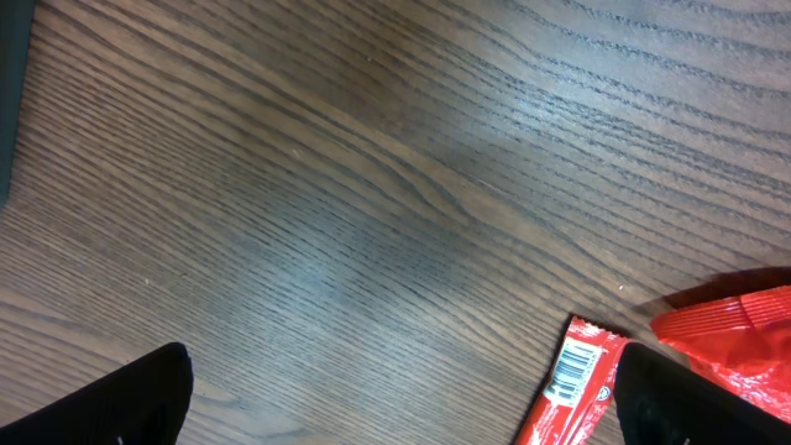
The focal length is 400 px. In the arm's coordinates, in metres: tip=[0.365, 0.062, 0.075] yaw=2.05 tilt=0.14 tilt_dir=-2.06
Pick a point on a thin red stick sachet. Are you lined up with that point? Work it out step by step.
Thin red stick sachet: at (575, 399)
Where the gripper would land: (410, 238)
Error right in the picture ≈ 0.082 m
Error up in the picture ≈ -0.079 m
Picture right, in the arm's axes = (cos(yaw), sin(yaw)) = (cos(2.05), sin(2.05)) = (-0.461, 0.887)
Picture up, in the arm's axes = (-sin(yaw), cos(yaw)) = (-0.887, -0.461)
Move = error right · picture right + error up · picture up = 0.082 · (-0.461, 0.887) + (-0.079) · (-0.887, -0.461) = (0.032, 0.109) m
New position = tip + move = (0.365, 0.062) + (0.032, 0.109) = (0.397, 0.171) m
Length of the move = √(0.032² + 0.109²) = 0.114 m
Lined up (within 0.02 m)? 0.114 ≥ 0.02, so no
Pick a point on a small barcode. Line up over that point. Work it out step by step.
Small barcode: at (581, 354)
Where the gripper would land: (410, 238)
Error right in the picture ≈ 0.081 m
Error up in the picture ≈ -0.054 m
Picture right, in the arm's axes = (cos(yaw), sin(yaw)) = (cos(2.05), sin(2.05)) = (-0.461, 0.887)
Picture up, in the arm's axes = (-sin(yaw), cos(yaw)) = (-0.887, -0.461)
Move = error right · picture right + error up · picture up = 0.081 · (-0.461, 0.887) + (-0.054) · (-0.887, -0.461) = (0.011, 0.097) m
New position = tip + move = (0.365, 0.062) + (0.011, 0.097) = (0.376, 0.159) m
Length of the move = √(0.011² + 0.097²) = 0.098 m
Lined up before the move (within 0.02 m)? 0.098 ≥ 0.02, so no
